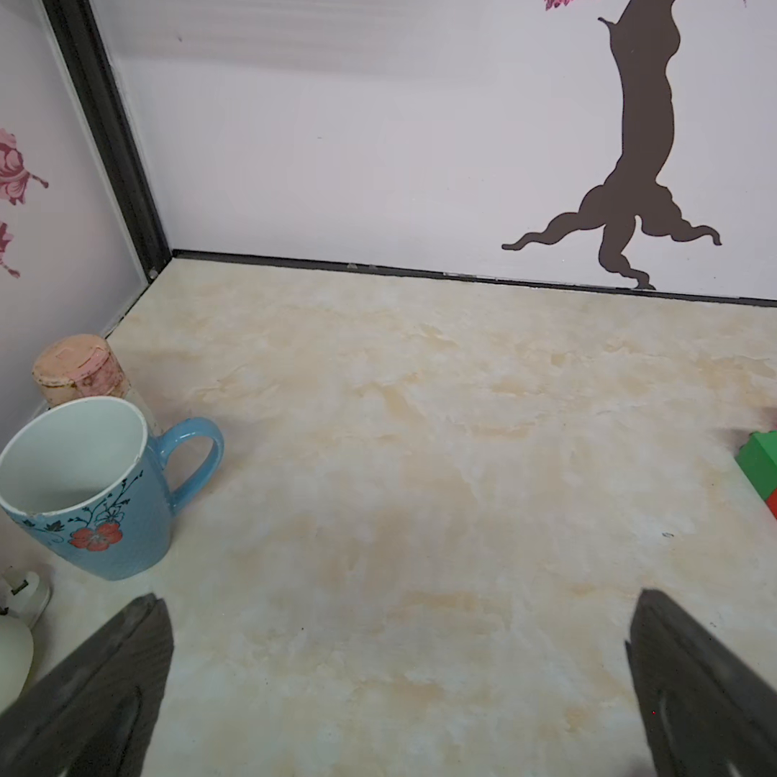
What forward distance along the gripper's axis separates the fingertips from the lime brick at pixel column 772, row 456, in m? 0.236 metres more.
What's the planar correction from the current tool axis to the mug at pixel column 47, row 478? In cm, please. The alignment correction needed for the mug at pixel column 47, row 478 in the tool frame is 21.7 centimetres to the left and 11.7 centimetres down.
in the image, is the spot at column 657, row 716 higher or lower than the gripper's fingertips In the image, the spot at column 657, row 716 appears lower than the gripper's fingertips.
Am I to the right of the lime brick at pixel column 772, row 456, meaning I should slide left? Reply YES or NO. NO
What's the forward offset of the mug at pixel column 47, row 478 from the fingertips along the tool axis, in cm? Something like 17.6 centimetres.
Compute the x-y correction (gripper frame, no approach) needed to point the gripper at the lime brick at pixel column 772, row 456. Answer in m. It's 0.294 metres to the right and 0.149 metres down.
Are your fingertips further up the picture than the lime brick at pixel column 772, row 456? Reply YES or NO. NO.
